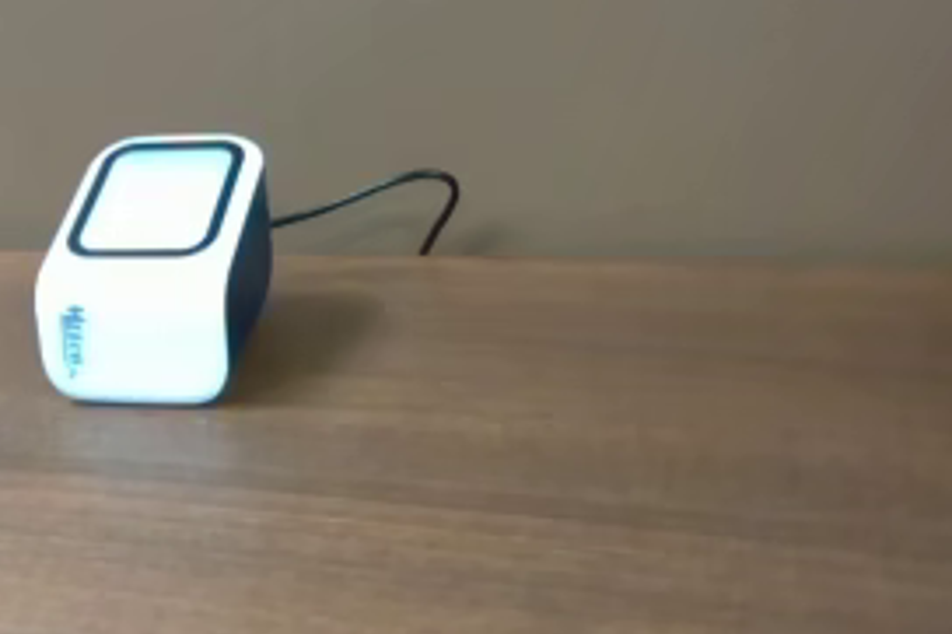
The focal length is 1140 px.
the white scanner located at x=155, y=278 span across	106 millimeters
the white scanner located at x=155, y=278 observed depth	496 millimeters
